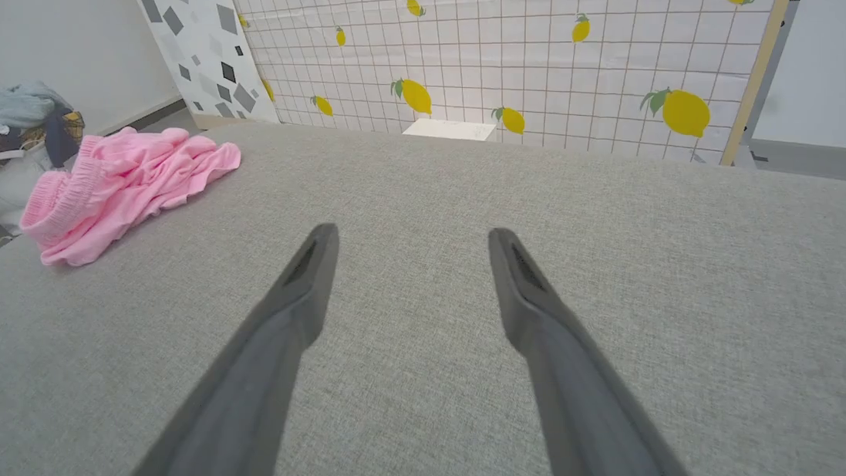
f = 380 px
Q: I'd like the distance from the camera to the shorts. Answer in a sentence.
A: It's about 0.367 m away.
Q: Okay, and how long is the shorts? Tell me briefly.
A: Probably 0.169 m.
